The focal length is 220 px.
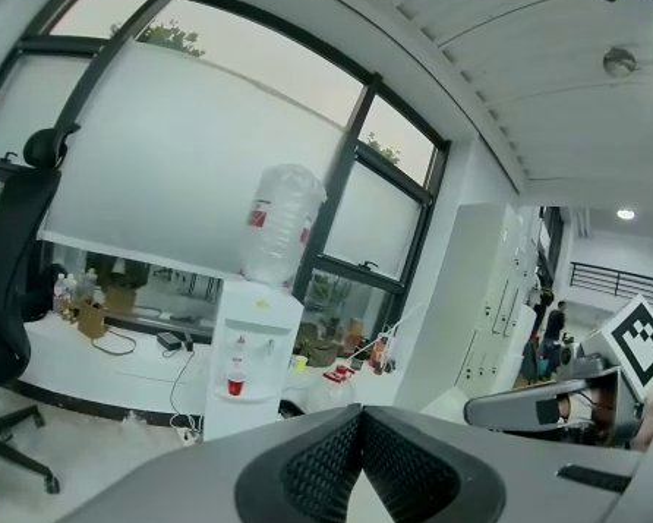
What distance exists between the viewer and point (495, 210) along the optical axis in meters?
1.337

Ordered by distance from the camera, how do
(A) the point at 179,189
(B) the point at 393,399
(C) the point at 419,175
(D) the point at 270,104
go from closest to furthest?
1. (A) the point at 179,189
2. (D) the point at 270,104
3. (B) the point at 393,399
4. (C) the point at 419,175

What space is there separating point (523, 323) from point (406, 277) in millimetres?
1305

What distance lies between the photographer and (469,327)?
1237mm

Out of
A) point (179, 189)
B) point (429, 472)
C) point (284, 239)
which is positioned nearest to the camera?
point (429, 472)

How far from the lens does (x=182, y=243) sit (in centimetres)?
120.2

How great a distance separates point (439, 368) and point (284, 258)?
1.307 m

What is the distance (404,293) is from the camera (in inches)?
72.30

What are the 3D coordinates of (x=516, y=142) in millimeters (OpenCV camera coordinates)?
(1949, -1393, 1797)

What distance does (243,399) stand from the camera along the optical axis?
2.428ft

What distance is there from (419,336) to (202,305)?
5.285ft

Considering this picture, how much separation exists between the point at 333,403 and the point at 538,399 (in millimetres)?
1104

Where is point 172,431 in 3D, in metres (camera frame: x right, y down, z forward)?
(-0.837, 0.817, 0.832)

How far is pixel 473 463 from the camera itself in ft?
0.125

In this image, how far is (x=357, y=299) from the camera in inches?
70.45

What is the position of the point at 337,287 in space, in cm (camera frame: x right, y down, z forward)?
(8.2, 20.0, 168.8)

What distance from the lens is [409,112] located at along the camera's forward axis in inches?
70.67

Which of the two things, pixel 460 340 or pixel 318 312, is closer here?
pixel 460 340

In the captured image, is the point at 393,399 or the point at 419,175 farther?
the point at 419,175

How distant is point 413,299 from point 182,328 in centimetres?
171.5

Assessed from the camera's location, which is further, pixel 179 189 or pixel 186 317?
pixel 186 317

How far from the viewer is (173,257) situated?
1.187m

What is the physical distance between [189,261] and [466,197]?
2.106 metres
